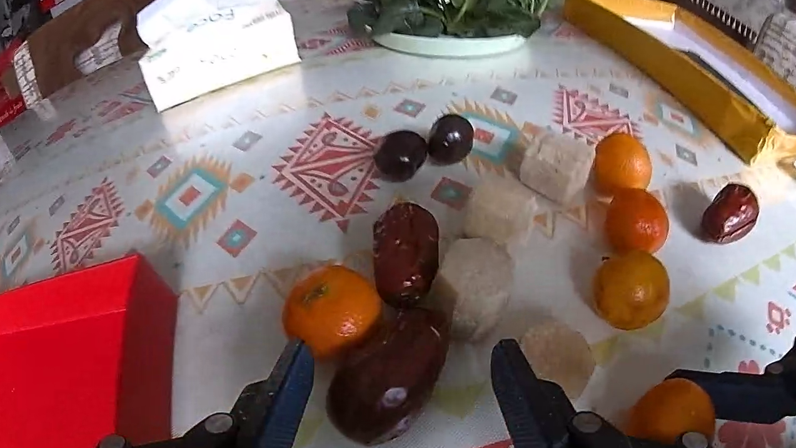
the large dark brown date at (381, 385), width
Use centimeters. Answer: 2.6 cm.
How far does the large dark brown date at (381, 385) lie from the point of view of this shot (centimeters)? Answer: 10.5 cm.
